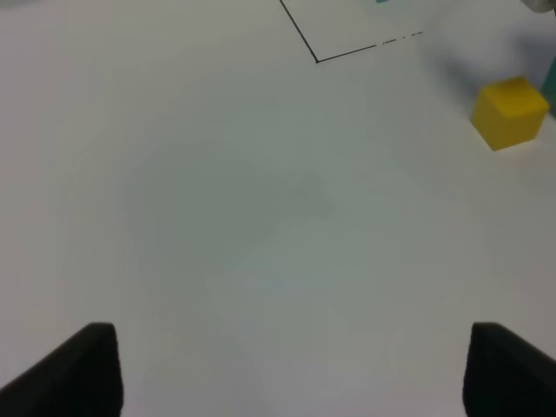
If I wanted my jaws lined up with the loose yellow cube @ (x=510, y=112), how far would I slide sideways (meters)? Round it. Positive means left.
-0.18

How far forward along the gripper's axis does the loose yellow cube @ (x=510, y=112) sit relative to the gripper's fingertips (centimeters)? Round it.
31

